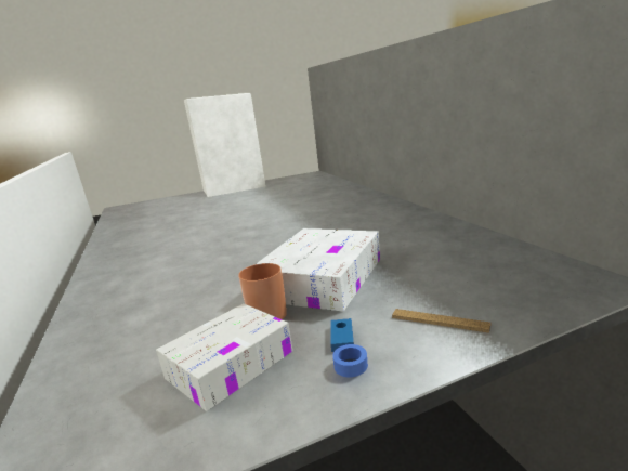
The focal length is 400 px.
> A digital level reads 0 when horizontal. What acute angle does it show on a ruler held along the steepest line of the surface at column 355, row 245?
0 deg
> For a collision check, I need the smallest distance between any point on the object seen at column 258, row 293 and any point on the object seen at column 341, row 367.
155 mm
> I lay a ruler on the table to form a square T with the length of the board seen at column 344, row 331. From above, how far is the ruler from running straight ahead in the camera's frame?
88 deg
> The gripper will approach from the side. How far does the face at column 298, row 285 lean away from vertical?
0 deg
